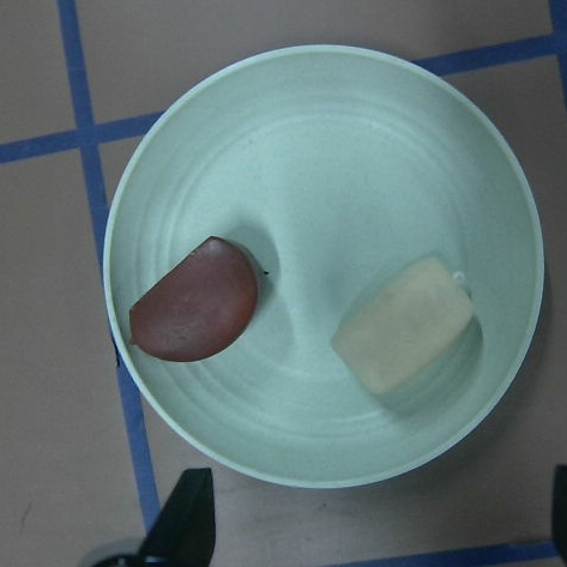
> For the slowest grab of the dark reddish-brown soft bun, should the gripper parked at the right or left edge of the picture be used?
Options: left | right
right
> False or true: the dark reddish-brown soft bun is not smaller than the plate at (337, 160) in real life?
Options: false | true
false
